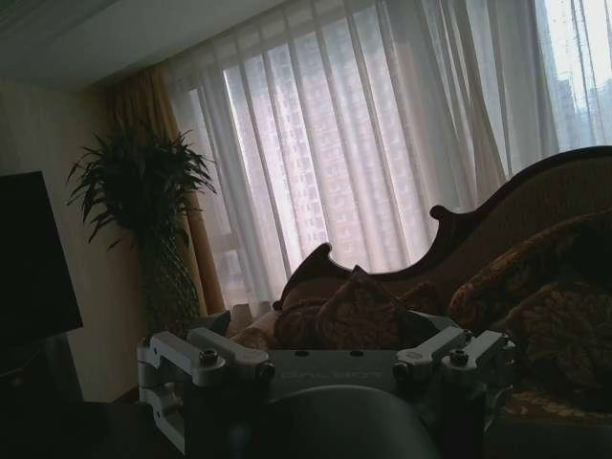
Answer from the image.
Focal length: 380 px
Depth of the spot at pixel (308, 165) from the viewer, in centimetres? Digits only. 241.4
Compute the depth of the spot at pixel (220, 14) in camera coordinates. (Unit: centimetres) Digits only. 211.2
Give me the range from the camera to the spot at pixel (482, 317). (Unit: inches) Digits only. 50.0
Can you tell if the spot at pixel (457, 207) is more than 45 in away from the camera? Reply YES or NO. YES
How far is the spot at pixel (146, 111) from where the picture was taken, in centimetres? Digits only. 268.2
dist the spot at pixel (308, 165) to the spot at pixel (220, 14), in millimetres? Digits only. 1001
